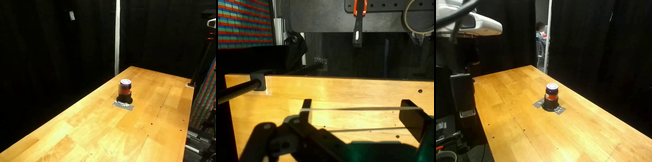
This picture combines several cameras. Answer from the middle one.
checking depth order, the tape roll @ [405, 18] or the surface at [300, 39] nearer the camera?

the tape roll @ [405, 18]

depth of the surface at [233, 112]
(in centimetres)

roughly 54.2 centimetres

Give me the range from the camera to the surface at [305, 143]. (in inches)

roughly 3.8 inches

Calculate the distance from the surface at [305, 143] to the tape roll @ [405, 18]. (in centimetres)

roughly 51.2 centimetres

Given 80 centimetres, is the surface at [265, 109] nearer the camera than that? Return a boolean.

true

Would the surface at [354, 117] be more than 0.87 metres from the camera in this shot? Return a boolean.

false

